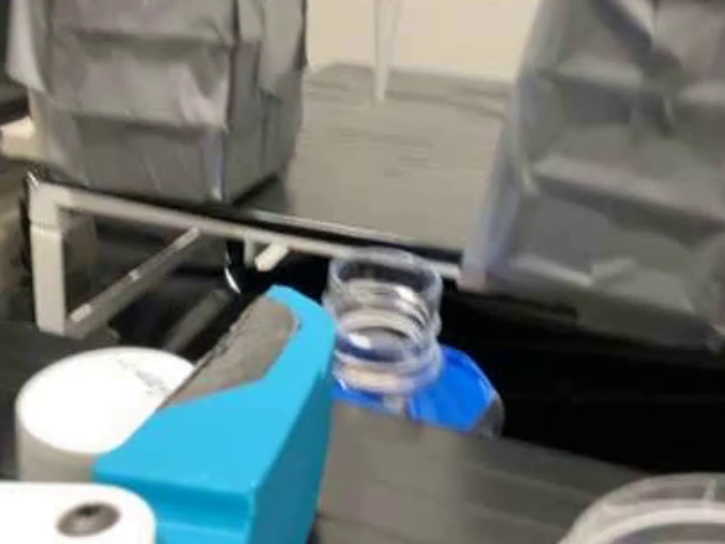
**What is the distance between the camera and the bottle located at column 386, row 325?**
about 23.4 centimetres

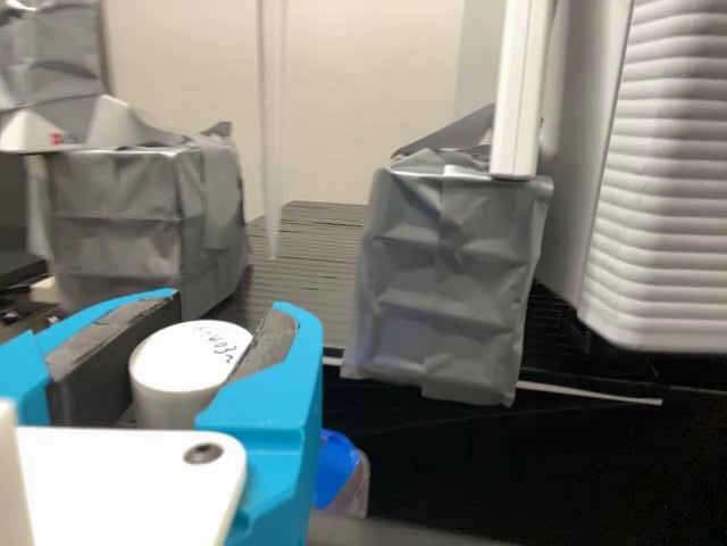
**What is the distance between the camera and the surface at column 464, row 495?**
about 36.4 centimetres

